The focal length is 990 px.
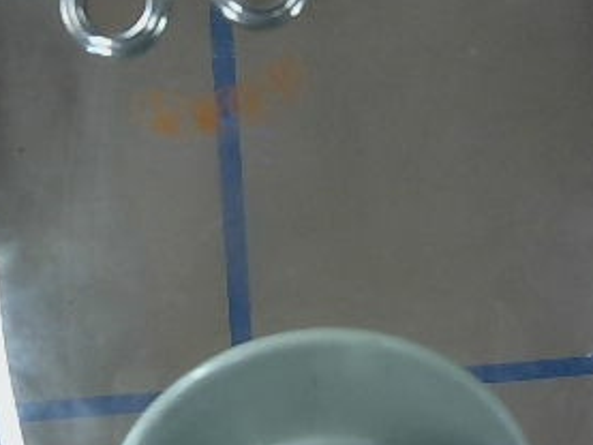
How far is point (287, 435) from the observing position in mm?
152

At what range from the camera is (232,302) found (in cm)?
37.4

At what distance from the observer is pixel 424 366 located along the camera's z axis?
0.497 ft

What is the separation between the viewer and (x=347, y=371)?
0.15m

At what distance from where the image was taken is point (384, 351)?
0.490ft
